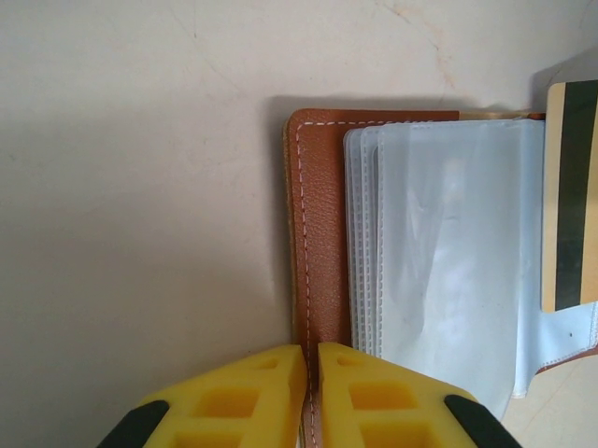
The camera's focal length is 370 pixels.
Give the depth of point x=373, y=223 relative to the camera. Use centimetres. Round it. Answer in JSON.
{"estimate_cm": 9}
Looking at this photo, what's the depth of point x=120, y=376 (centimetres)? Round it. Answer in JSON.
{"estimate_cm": 7}
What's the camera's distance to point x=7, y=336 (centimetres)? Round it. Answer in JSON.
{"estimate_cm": 6}
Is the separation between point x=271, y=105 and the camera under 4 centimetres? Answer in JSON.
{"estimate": false}
